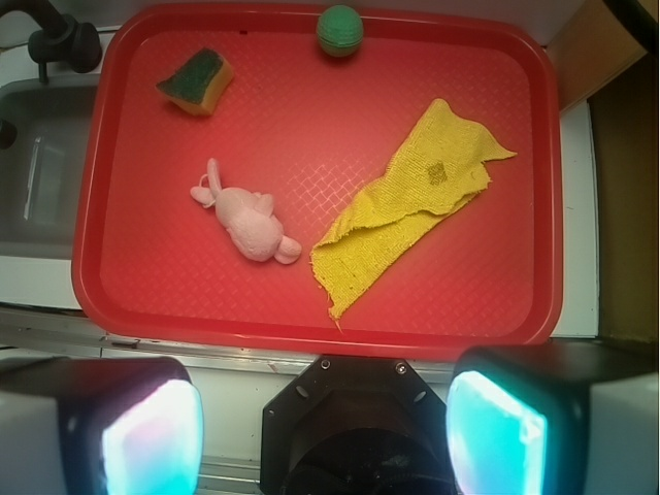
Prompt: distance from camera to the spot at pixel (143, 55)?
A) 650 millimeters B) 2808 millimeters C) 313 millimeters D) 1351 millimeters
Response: C)

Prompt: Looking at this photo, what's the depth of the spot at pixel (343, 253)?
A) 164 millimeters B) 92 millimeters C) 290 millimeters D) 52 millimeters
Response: C)

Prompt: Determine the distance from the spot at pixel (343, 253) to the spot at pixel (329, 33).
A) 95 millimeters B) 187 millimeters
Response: B)

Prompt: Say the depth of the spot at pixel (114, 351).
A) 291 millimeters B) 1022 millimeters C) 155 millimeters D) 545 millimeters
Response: A)

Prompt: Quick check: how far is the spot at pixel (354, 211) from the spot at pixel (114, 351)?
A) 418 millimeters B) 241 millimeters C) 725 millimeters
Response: B)

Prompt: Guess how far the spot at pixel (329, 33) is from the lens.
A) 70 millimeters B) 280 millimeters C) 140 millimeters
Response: B)

